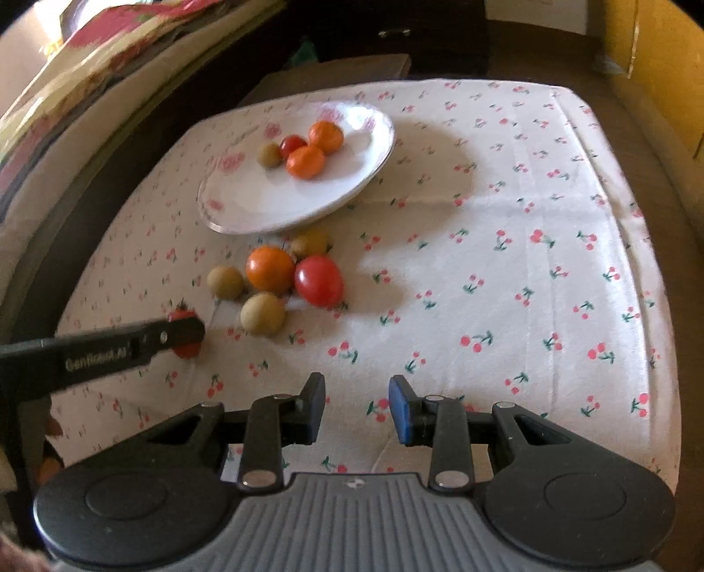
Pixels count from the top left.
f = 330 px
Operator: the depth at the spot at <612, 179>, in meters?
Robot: 0.203 m.
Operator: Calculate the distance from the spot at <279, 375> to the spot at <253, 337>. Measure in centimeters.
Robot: 3.7 cm.
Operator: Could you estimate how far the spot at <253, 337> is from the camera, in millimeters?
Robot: 221 mm.
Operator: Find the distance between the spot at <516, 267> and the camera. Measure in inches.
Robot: 7.7 in.
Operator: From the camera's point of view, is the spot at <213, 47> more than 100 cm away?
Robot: No.
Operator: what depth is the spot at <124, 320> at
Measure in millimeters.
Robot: 261 mm.
